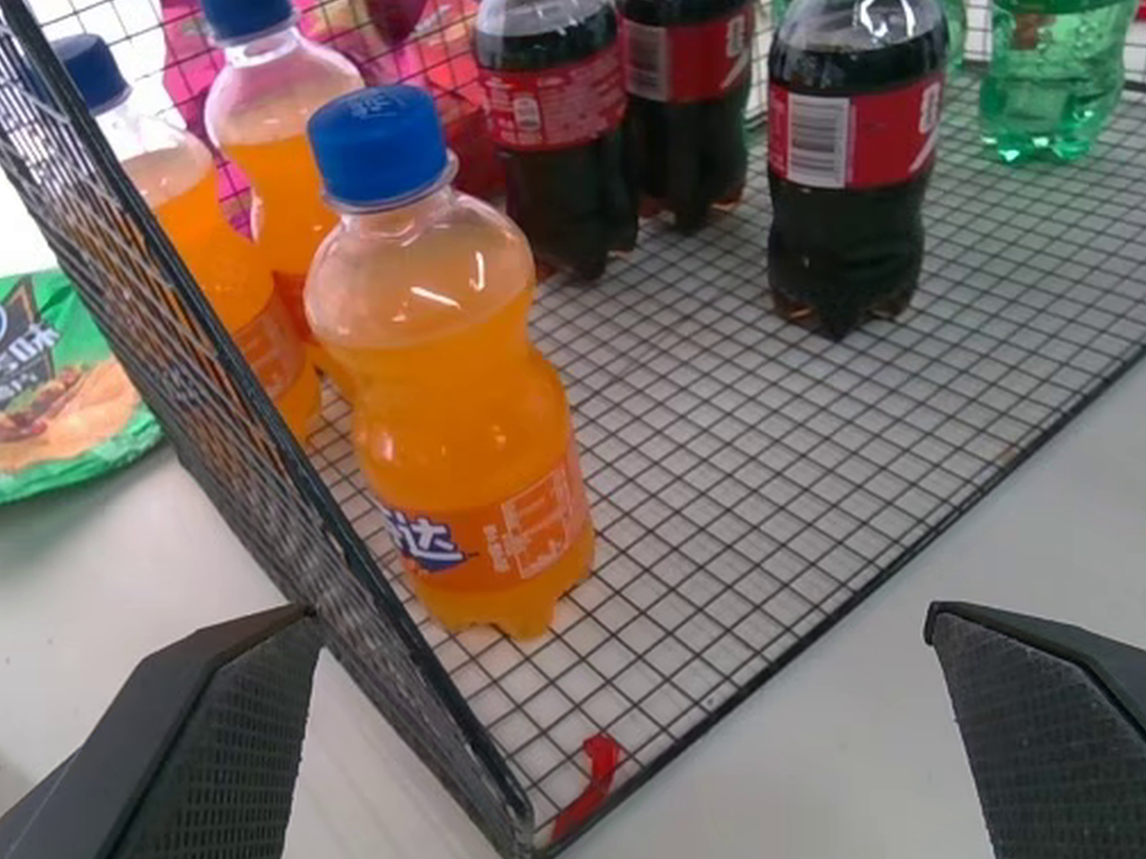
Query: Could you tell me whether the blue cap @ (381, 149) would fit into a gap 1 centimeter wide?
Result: no
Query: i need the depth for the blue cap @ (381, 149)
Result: 18.6 centimeters
